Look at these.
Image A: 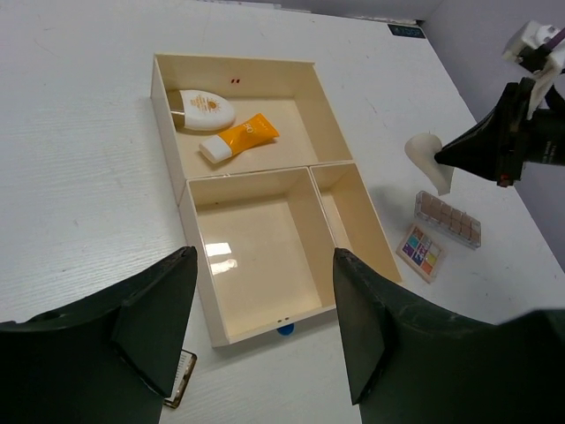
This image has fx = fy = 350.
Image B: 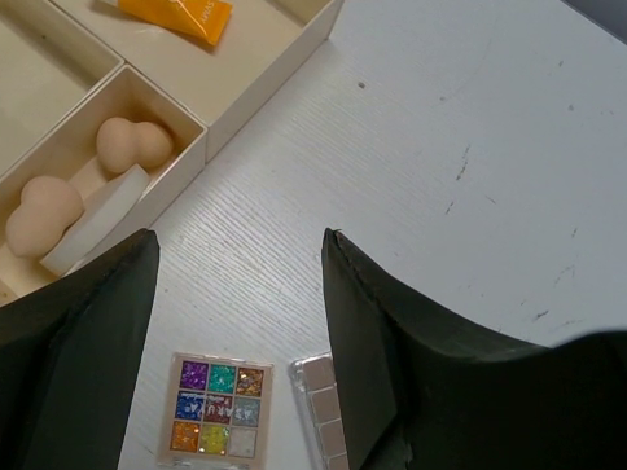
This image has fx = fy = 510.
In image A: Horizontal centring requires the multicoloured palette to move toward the left.
